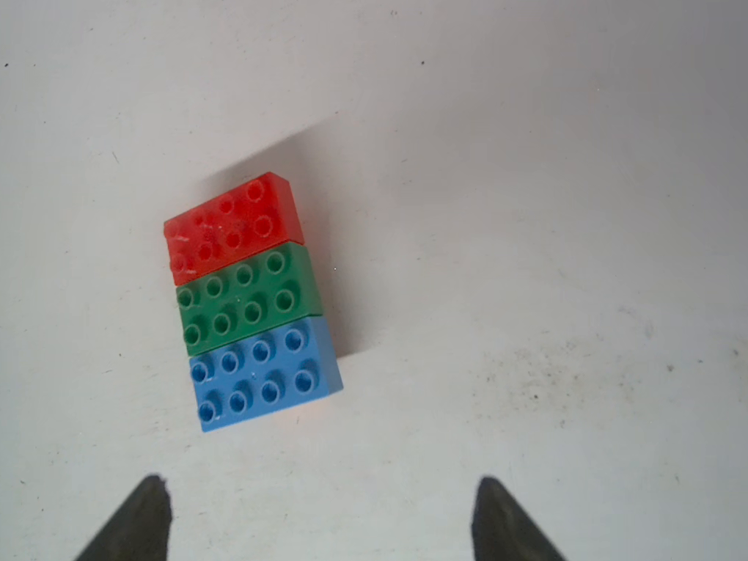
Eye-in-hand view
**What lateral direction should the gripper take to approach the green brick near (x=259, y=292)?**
left

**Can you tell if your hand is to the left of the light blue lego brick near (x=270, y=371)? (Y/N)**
N

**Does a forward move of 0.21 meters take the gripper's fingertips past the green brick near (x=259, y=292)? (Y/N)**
Y

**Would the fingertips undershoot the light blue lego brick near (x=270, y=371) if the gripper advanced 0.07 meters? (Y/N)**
Y

